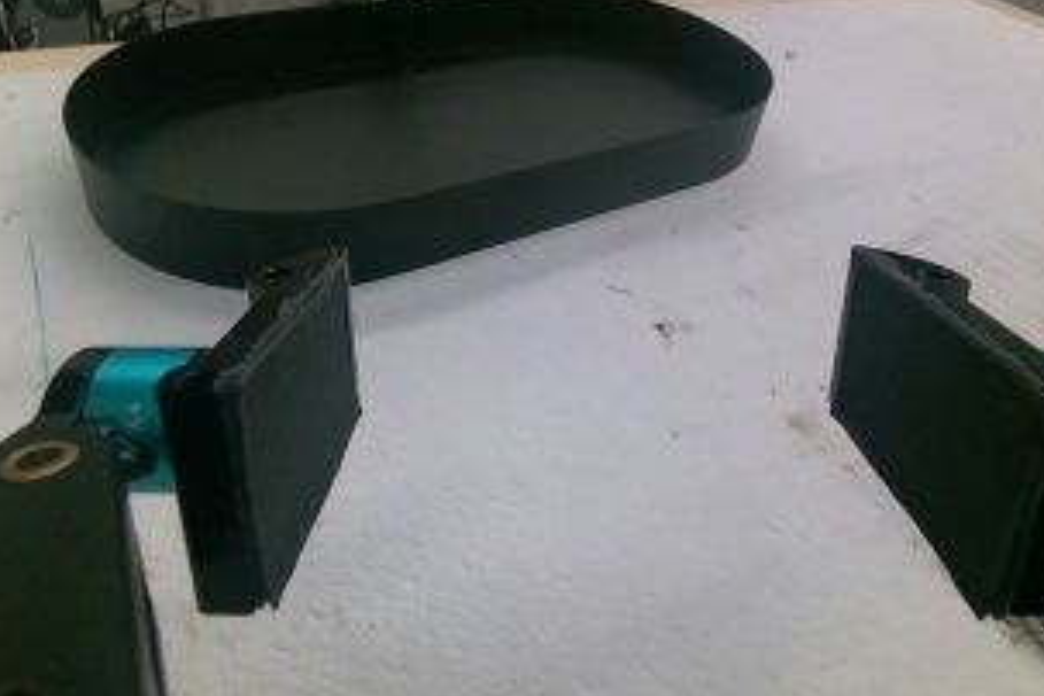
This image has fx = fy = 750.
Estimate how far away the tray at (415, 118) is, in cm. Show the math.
Physical size ≈ 27.5 cm
Opposite edges: (82, 169), (767, 101)
Size in the image = sqrt((767 - 82)^2 + (169 - 101)^2) = 688 px
Distance from the camera = focal length * physical size / size in the image = 750 * 27.5 / 688 = 30.0 cm
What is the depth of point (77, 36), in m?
1.402
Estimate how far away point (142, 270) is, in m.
0.238
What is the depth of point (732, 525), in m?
0.188
